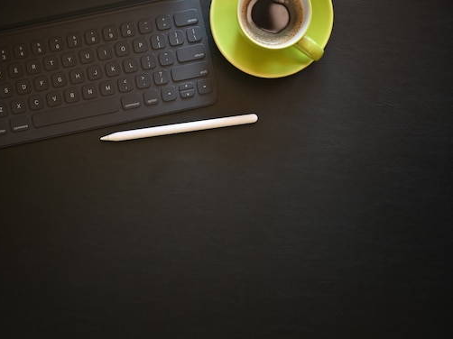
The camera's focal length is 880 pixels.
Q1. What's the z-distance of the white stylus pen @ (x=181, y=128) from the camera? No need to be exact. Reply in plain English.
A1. It's about 36 in away.

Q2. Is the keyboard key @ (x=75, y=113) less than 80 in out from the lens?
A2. yes

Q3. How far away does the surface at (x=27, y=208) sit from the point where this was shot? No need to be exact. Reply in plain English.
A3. That's 36 in.

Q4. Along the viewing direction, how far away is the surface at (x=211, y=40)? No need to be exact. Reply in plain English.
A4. Its depth is about 37 in.

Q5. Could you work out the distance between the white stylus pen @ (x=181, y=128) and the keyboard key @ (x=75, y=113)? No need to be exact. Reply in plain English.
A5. Looks like 4 in.

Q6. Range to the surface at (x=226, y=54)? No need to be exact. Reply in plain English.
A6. 36 in, roughly.

